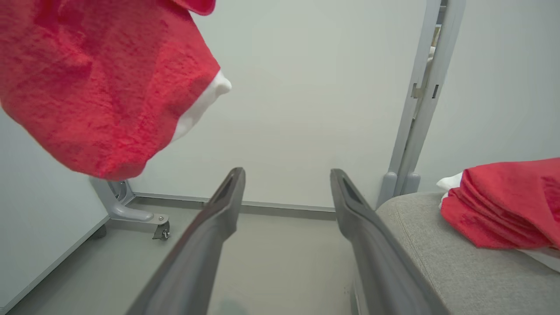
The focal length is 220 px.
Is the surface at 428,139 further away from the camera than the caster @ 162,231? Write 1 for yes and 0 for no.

0

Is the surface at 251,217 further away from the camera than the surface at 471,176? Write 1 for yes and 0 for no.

1

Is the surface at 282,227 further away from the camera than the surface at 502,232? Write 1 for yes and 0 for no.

1

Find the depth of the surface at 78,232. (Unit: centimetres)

Approx. 60.5 centimetres

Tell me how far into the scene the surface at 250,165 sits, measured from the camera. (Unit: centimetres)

Approx. 70.6 centimetres

